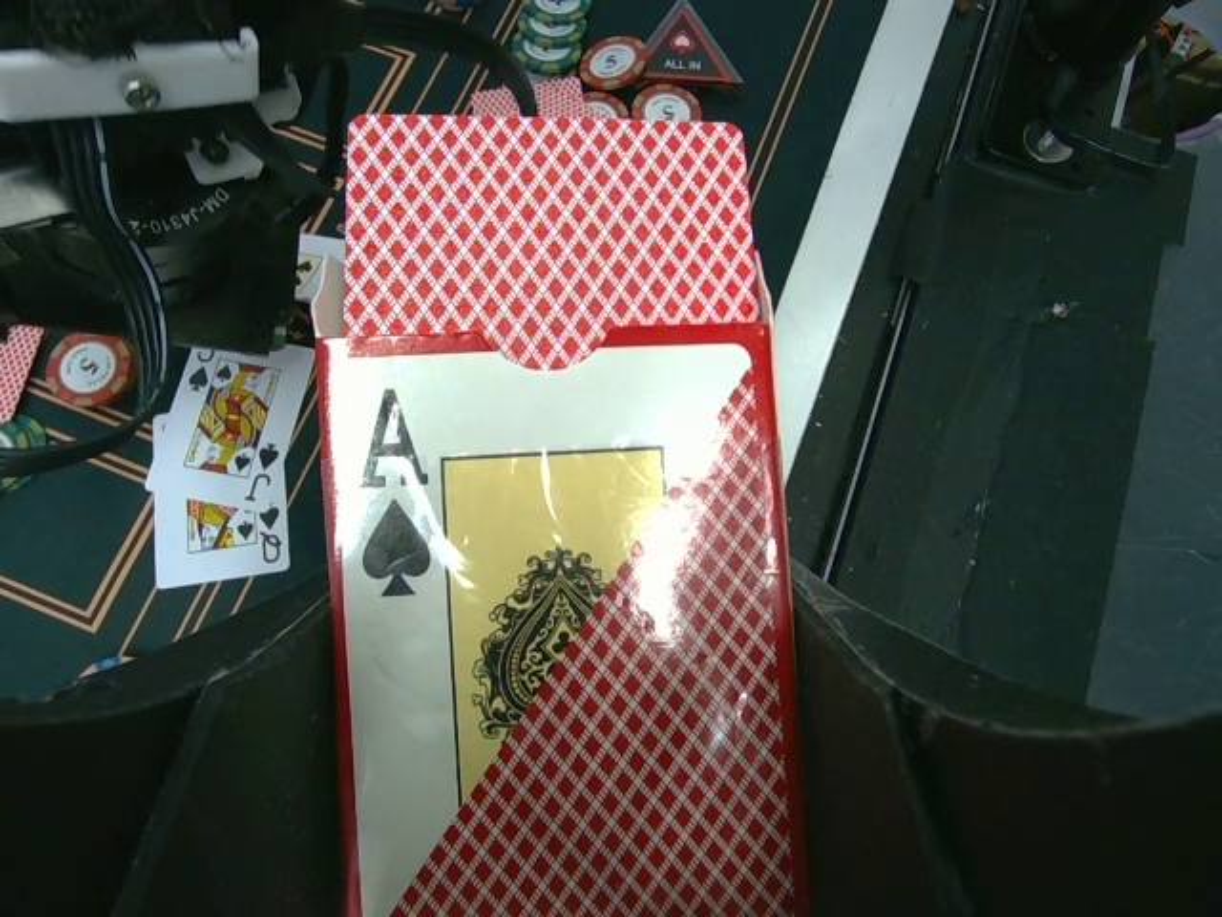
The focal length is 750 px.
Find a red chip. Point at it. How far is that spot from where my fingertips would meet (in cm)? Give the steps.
Where the fingertips would meet: at (581, 553), depth ≈ 14.9 cm
Red chip: at (613, 65), depth ≈ 42.6 cm
Ahead = object depth - fingertip depth = 42.6 - 14.9 = 27.7 cm
Right of the fingertips ≈ 0.9 cm
Down from the fingertips ≈ -24.6 cm
Distance = √(ahead² + right² + down²) = √(27.7² + 0.9² + (-24.6)²) = 37.1 cm
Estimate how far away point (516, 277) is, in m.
0.111
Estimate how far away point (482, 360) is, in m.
0.107
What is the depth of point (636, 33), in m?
0.443
